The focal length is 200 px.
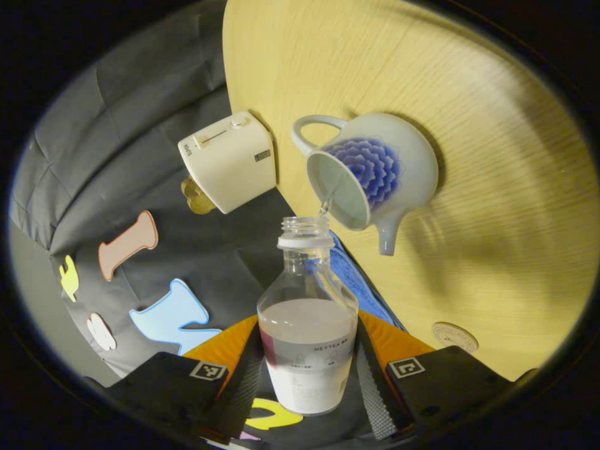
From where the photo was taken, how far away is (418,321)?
0.783 feet

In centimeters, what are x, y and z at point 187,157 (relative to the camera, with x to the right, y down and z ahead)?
(-19.5, -13.4, 28.7)

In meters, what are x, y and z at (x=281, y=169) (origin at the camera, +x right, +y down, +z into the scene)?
(-0.039, -0.133, 0.403)

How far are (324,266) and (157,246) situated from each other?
58.9 centimetres

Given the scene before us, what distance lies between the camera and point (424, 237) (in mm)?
151

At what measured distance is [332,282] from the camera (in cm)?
11.0

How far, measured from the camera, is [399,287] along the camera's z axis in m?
0.249

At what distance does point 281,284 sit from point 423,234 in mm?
129

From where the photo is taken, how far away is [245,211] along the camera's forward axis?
1.826 feet

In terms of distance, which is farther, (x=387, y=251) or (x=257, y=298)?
(x=257, y=298)

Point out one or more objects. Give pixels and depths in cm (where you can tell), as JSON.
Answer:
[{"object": "small round coaster", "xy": [455, 336]}, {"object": "white label", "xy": [307, 337], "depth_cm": 8.8}, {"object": "pale wooden table", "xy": [497, 188]}, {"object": "cream toaster", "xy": [230, 160], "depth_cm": 32.0}]

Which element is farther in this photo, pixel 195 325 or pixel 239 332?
pixel 195 325

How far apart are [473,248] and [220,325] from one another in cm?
57.6

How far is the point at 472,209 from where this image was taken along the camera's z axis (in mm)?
92

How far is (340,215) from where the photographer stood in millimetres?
131

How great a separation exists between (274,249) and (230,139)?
343 mm

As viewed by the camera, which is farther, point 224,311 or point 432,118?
point 224,311

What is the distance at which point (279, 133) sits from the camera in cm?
29.1
